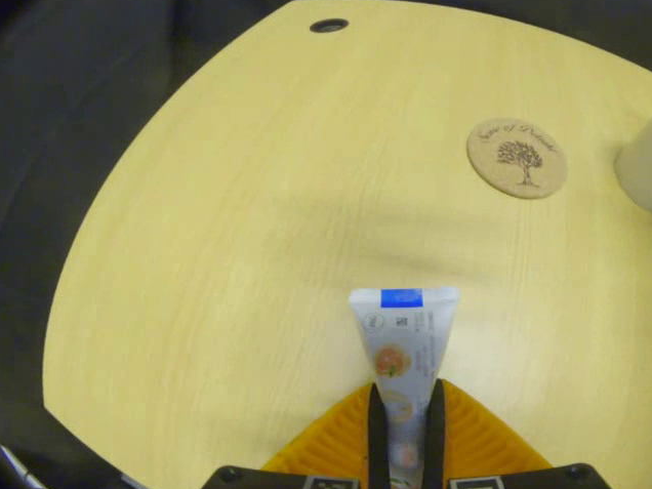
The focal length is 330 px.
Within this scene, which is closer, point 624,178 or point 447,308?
point 447,308

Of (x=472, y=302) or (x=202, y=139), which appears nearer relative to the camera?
(x=472, y=302)

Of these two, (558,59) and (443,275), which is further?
(558,59)

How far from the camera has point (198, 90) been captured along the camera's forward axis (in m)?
0.38

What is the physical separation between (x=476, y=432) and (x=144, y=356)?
0.860 feet

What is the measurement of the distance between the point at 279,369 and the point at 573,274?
0.810ft

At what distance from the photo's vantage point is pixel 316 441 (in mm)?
93

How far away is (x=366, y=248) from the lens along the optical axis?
0.25 metres

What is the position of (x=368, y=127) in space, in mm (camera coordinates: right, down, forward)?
(37, -131, 301)

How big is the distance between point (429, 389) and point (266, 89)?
0.39 metres

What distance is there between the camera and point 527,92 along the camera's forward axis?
0.31 m

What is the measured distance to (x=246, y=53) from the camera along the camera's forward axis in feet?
1.37

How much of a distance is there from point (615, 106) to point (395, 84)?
1.079ft

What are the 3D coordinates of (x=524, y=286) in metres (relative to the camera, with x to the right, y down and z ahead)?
(0.149, 0.037, 0.211)

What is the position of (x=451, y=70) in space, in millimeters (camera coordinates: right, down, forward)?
(144, -257, 338)

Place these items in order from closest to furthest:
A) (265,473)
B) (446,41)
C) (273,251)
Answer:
(265,473) < (273,251) < (446,41)

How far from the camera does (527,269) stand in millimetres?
216

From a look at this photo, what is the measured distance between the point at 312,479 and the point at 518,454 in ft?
0.21

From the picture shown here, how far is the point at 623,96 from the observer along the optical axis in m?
0.29

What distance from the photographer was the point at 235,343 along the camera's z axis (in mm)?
230

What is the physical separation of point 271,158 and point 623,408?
411 mm

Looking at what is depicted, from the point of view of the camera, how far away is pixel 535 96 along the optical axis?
30.1 cm

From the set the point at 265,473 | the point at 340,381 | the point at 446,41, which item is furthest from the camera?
the point at 446,41
